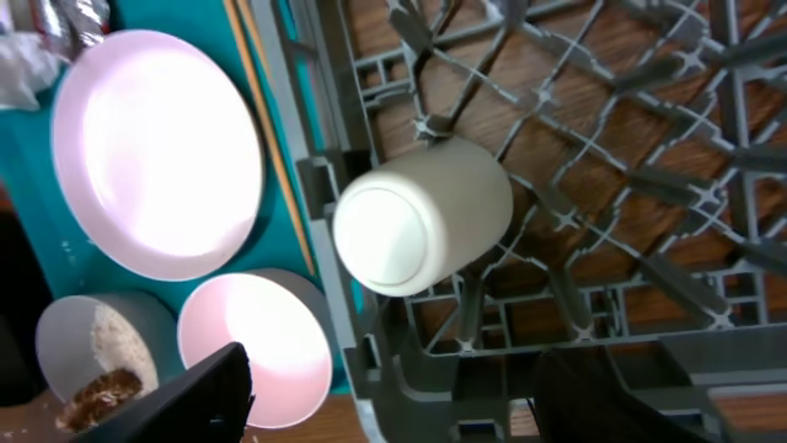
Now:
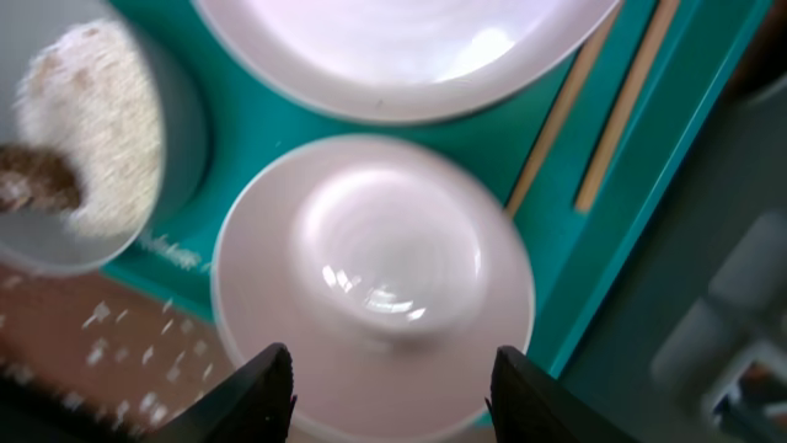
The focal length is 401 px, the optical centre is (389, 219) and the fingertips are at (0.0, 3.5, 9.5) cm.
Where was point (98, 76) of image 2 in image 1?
[116, 323]
